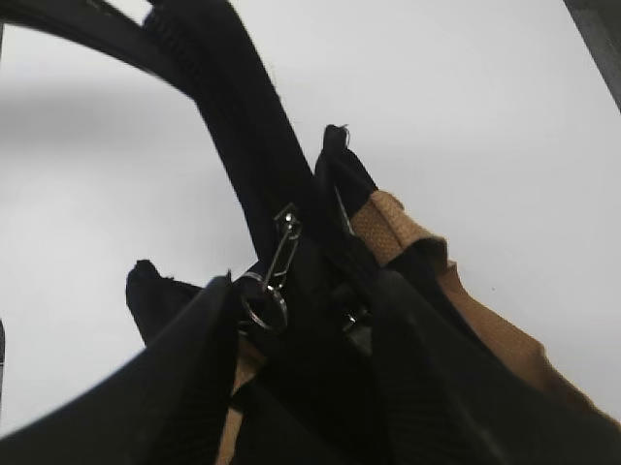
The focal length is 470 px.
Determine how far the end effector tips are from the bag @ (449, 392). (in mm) 54 millimetres
